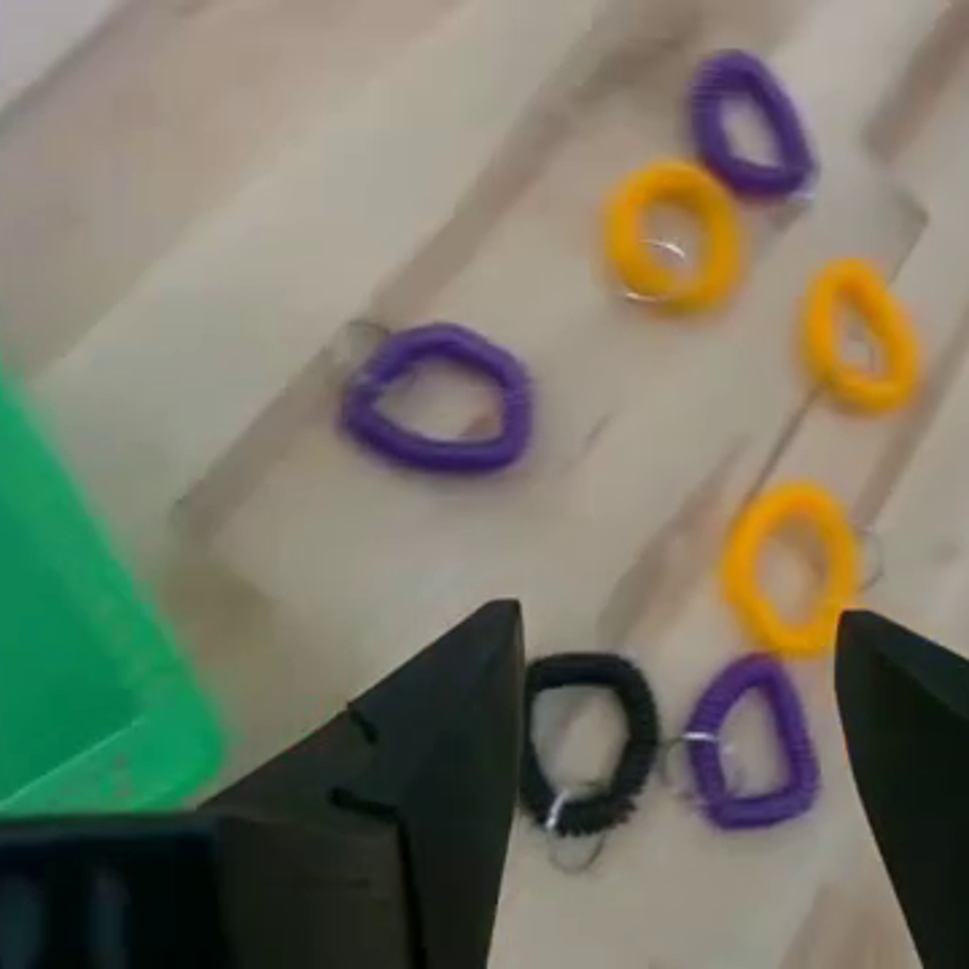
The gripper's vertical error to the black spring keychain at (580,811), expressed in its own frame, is 4.5 inches down.
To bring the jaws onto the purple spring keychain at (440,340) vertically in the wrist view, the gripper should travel 0.4 inches up.
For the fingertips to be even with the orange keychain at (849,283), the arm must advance 9.1 inches.
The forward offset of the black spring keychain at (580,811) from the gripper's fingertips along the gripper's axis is 4.1 inches.
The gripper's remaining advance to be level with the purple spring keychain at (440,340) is 6.1 inches.
